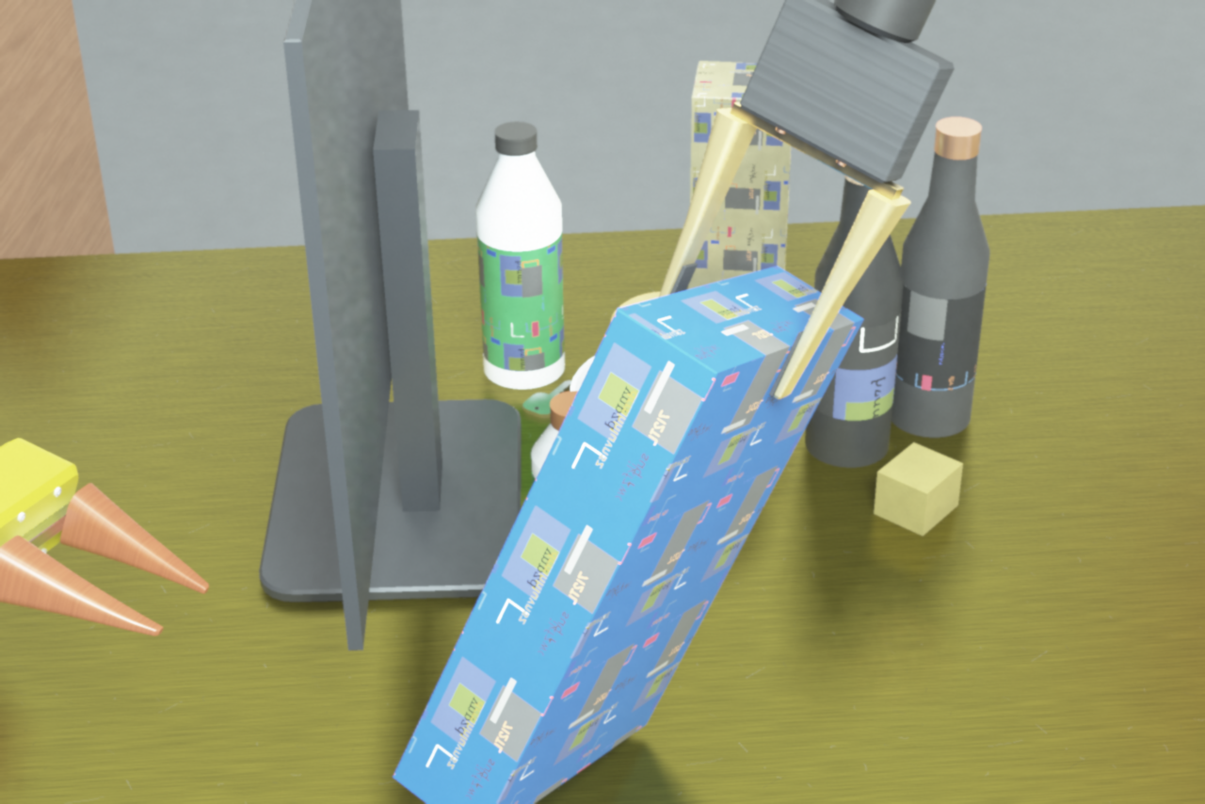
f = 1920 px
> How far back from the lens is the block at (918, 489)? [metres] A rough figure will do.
It's about 1.3 m away.
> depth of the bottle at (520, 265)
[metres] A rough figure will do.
That's 1.4 m.
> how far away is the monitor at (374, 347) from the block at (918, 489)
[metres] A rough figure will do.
About 0.4 m, straight-line.
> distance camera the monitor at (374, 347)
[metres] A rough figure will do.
Estimated at 1.1 m.
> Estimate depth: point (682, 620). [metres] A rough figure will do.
1.1 m.
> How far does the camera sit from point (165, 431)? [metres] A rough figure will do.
Estimated at 1.4 m.
